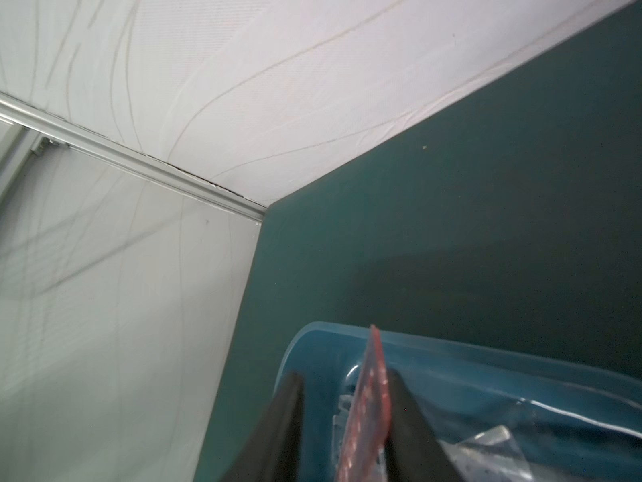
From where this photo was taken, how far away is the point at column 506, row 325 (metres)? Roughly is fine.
about 0.16 m
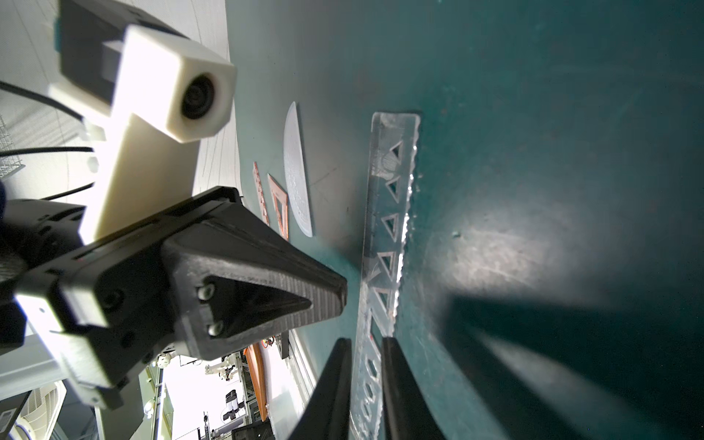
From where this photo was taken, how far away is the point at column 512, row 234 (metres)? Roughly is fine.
about 0.07 m
